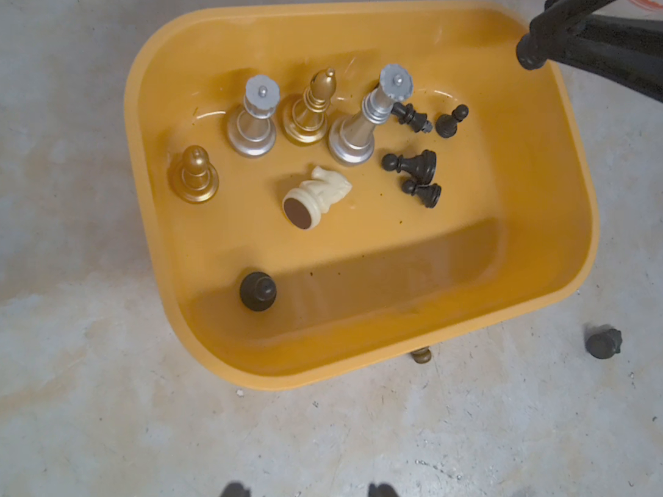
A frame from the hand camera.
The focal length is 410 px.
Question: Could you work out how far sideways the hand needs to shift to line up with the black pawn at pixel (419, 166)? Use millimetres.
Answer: 81 millimetres to the right

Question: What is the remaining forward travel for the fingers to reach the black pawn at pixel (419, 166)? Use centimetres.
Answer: 19.7 centimetres

